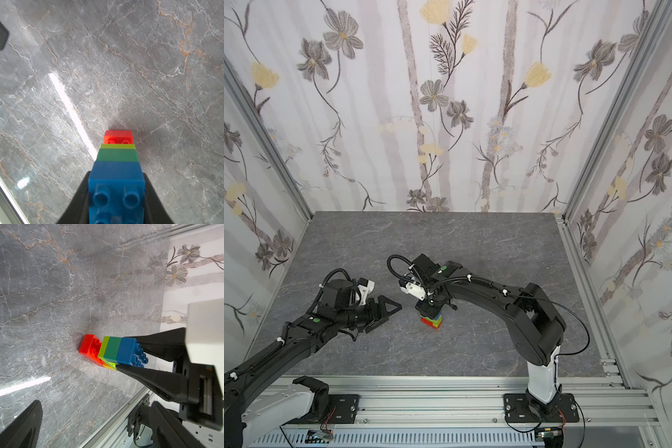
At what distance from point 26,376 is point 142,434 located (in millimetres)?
522

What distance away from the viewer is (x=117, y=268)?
0.291 meters

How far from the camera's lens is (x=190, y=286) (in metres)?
0.737

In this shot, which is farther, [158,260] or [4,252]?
[158,260]

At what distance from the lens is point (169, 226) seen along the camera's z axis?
0.652 metres

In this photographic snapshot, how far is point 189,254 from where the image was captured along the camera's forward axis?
0.738 m

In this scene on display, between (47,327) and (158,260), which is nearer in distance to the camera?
(47,327)

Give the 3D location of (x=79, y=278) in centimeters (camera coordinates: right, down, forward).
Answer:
(-5.1, -8.2, 19.7)

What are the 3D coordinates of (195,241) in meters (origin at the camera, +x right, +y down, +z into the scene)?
(0.414, -0.446, 0.724)

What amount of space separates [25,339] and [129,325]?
11.07 inches

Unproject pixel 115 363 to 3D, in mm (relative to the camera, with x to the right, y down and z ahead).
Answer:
(4, 36, 188)

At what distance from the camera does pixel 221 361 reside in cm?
10.4

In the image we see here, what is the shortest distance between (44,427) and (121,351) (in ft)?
0.470

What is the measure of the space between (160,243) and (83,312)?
51.1 centimetres

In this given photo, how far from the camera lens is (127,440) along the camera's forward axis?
0.455 m

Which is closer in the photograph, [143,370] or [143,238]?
[143,370]

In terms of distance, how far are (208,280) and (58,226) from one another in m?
0.765

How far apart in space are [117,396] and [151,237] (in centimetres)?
48.4

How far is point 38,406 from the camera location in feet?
0.277

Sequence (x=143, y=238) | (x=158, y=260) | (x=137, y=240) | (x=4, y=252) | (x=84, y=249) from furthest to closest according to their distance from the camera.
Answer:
(x=158, y=260), (x=143, y=238), (x=137, y=240), (x=84, y=249), (x=4, y=252)

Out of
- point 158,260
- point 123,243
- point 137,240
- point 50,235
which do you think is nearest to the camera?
point 50,235

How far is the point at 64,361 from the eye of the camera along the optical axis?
0.189 metres

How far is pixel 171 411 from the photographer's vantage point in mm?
472
